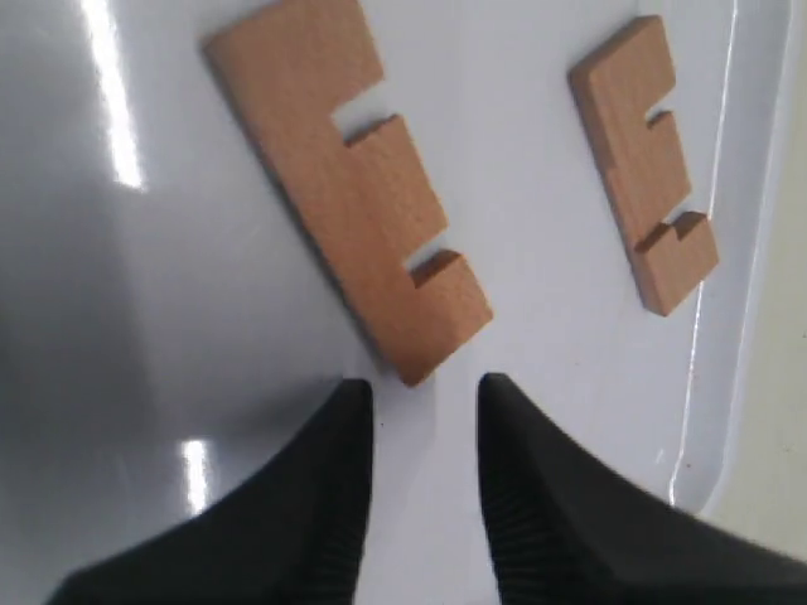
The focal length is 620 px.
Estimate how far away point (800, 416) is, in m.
0.26
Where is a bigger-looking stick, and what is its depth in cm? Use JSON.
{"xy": [339, 177], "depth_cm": 10.9}
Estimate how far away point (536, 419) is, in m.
0.10
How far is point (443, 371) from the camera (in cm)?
14.3
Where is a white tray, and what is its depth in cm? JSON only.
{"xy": [151, 316], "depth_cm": 10.3}
